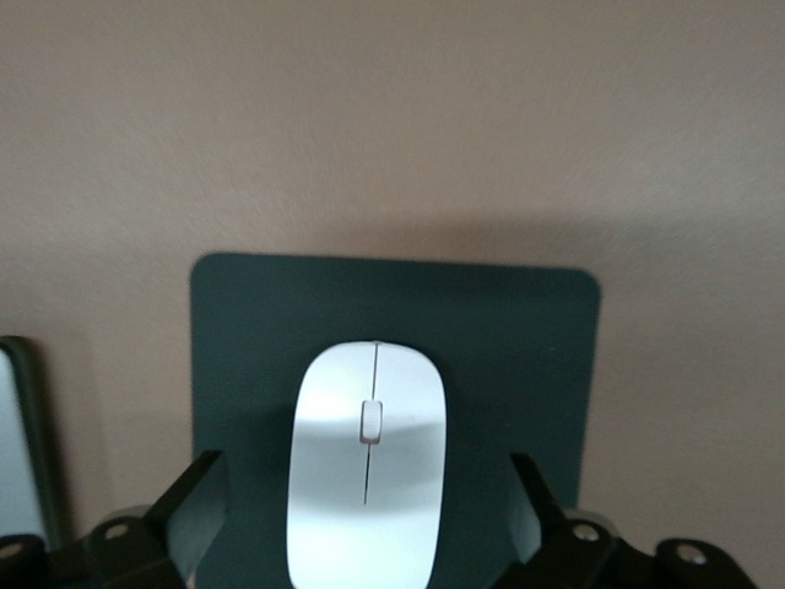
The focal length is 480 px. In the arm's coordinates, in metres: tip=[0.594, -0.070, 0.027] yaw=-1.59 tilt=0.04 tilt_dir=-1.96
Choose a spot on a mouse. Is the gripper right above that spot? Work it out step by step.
Mouse: pixel (369, 460)
Spot straight below the gripper: (367, 467)
Gap right in the image ~ 0.001 m
Gap up in the image ~ 0.003 m
Image right, in the arm's axes = (cos(yaw), sin(yaw)) = (cos(-1.59), sin(-1.59)) = (-0.019, -1.000)
Image up, in the arm's axes = (-sin(yaw), cos(yaw)) = (1.000, -0.019)
Move = gap right * image right + gap up * image up = 0.001 * (-0.019, -1.000) + 0.003 * (1.000, -0.019) = (0.003, -0.001) m
Target = tip + move = (0.594, -0.070) + (0.003, -0.001) = (0.597, -0.071) m
Distance to move = sqrt(0.003**2 + (-0.001)**2) = 0.003 m
Lined up (within 0.02 m)? 0.003 < 0.02, so yes
